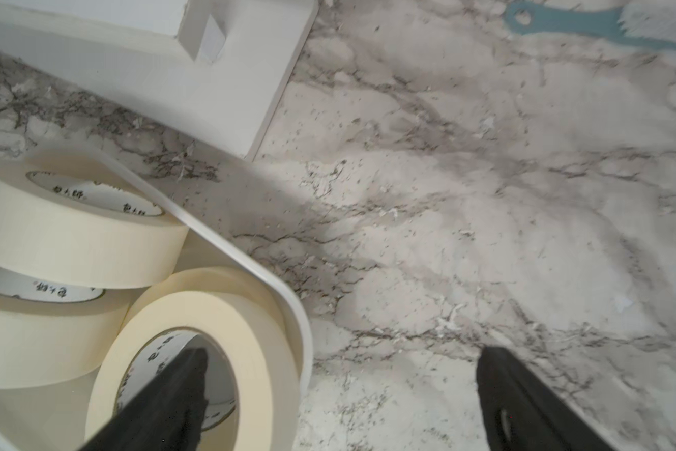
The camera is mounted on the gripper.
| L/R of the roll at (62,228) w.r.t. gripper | left |
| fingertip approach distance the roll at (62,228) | 0.072 meters |
